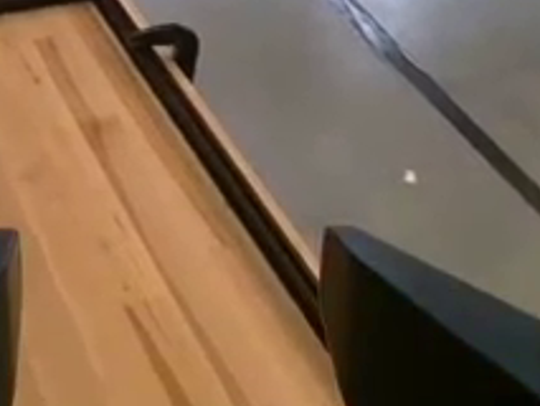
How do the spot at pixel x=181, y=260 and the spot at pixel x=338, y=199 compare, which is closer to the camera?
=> spot at pixel x=181, y=260
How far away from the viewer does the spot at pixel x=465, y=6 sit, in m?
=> 2.83
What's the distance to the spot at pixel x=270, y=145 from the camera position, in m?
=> 2.13
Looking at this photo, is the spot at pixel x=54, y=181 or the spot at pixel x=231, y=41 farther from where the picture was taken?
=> spot at pixel x=231, y=41
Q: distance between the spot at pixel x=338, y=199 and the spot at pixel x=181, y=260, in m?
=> 1.36
